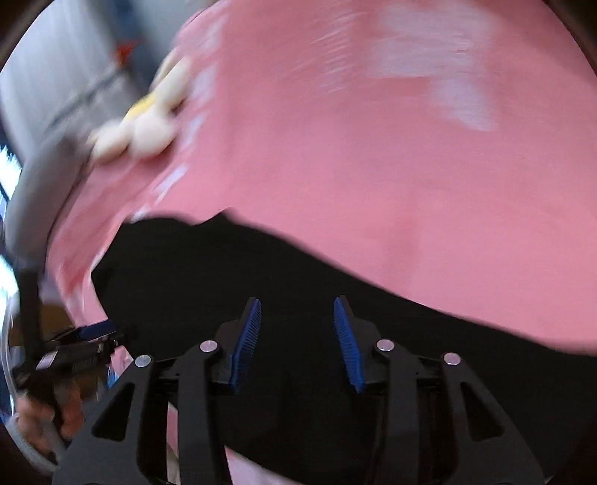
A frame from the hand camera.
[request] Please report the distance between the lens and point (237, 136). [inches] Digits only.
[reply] 16.8
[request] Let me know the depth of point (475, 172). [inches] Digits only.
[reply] 9.1
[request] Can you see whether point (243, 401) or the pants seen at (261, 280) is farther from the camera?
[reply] pants seen at (261, 280)
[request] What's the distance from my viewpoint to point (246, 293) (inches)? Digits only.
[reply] 8.6
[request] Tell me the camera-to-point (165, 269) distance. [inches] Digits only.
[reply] 10.3
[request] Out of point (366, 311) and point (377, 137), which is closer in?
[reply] point (366, 311)
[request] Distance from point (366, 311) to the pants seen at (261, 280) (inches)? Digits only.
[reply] 4.2
